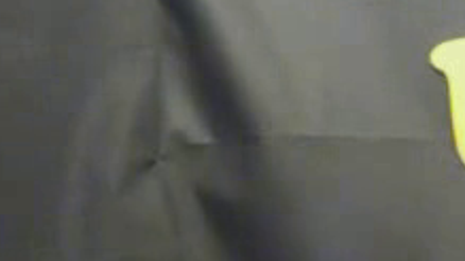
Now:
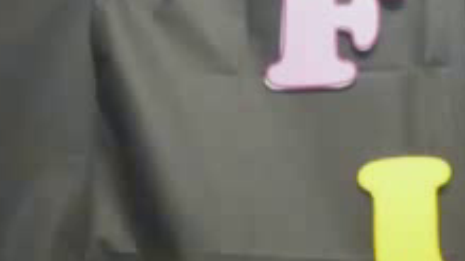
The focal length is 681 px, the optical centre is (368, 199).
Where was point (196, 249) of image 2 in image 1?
[272, 133]
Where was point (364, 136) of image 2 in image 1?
[433, 20]
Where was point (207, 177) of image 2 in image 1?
[281, 66]
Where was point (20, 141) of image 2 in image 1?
[86, 36]
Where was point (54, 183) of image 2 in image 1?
[122, 78]
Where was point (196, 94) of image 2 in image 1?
out of view
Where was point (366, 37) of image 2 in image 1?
out of view
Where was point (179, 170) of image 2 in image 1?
[251, 62]
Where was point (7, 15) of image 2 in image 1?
out of view
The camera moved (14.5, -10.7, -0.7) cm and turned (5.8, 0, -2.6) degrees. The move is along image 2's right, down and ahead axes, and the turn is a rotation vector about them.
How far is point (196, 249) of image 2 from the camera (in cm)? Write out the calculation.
Match in image 1: (272, 133)
Lens distortion: too large to triangulate
Depth ≈ 116.0 cm
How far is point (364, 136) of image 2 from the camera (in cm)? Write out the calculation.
Match in image 1: (433, 20)
Lens distortion: too large to triangulate
Depth ≈ 121.1 cm
